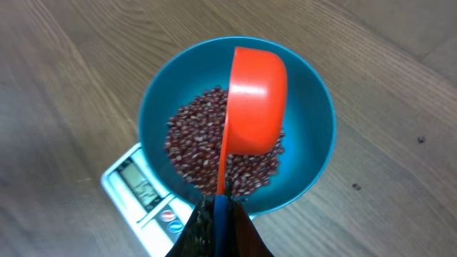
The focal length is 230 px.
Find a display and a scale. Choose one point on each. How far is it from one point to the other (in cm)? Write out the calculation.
Display: at (140, 185), depth ~ 26.5 cm
Scale: at (156, 213), depth ~ 25.2 cm
Gap across the image ~ 3.5 cm
Depth gap = 26.5 - 25.2 = 1.3 cm
Total distance = sqrt(gap across the image**2 + depth gap**2) = sqrt(3.5**2 + 1.3**2) = 3.7 cm
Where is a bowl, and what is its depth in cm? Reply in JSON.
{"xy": [196, 71], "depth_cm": 25.0}
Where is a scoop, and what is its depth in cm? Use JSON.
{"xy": [258, 88], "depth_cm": 12.6}
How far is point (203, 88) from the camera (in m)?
0.269
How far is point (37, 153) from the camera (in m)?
0.302
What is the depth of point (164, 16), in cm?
38.9
